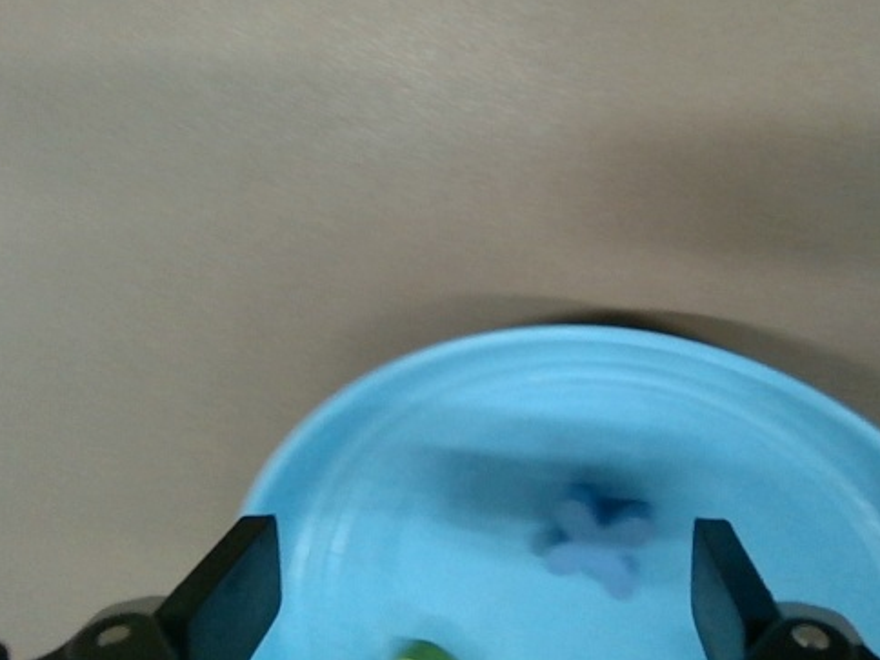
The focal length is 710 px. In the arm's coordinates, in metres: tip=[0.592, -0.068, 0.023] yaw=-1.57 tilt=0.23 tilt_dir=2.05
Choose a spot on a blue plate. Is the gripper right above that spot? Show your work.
Blue plate: pixel (411, 493)
Where the gripper would land: (510, 504)
Error right in the picture ≈ -0.027 m
Error up in the picture ≈ 0.002 m
Picture right, in the arm's axes = (cos(yaw), sin(yaw)) = (cos(-1.57), sin(-1.57)) = (0.001, -1.000)
Picture up, in the arm's axes = (-sin(yaw), cos(yaw)) = (1.000, 0.001)
Move = error right × picture right + error up × picture up = -0.027 × (0.001, -1.000) + 0.002 × (1.000, 0.001) = (0.002, 0.027) m
Goal = tip + move = (0.592, -0.068) + (0.002, 0.027) = (0.594, -0.041) m
Distance to move = √(0.002² + 0.027²) = 0.027 m
Lined up (within 0.02 m)? 0.027 ≥ 0.02, so no
